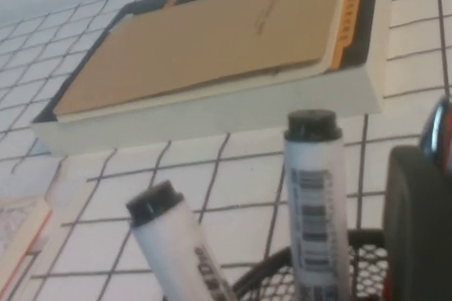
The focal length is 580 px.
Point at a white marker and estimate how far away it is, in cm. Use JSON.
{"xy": [166, 231], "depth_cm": 14.1}
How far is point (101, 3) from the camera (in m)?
0.725
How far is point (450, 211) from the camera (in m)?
0.087
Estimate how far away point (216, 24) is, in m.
0.448
